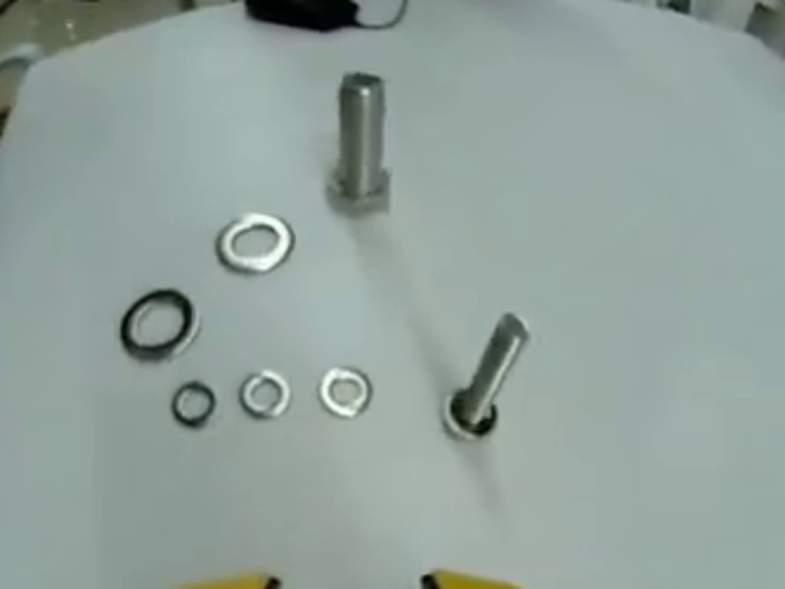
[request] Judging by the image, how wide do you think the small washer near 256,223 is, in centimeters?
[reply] 3.5 centimeters.
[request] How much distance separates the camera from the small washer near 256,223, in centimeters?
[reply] 23.3 centimeters.
